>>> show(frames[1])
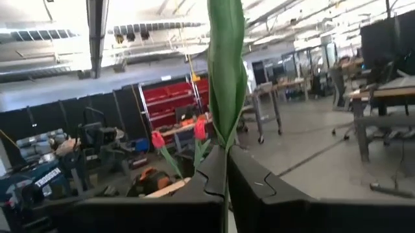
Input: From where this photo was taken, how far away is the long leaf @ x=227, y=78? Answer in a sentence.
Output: It's roughly 0.09 meters from the lens.
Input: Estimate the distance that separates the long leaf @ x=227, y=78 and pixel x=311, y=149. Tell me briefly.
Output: Just about 3.39 meters.
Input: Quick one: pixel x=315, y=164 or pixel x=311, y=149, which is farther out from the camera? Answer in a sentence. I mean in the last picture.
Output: The more distant is pixel x=311, y=149.
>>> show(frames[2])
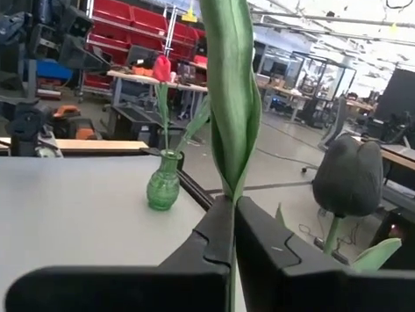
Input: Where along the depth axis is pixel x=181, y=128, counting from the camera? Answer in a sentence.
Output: I'd say 2.60 meters.
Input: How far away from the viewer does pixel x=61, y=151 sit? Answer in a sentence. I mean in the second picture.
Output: Pixel x=61, y=151 sits about 0.77 meters away.
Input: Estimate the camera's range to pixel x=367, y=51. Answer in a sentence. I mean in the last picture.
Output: It's about 4.75 meters away.
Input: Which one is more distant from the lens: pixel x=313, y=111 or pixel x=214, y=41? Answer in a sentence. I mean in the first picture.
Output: That's pixel x=313, y=111.
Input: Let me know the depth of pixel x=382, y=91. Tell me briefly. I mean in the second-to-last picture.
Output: Close to 1.98 meters.
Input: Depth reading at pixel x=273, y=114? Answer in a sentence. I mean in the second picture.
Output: It's about 5.78 meters away.
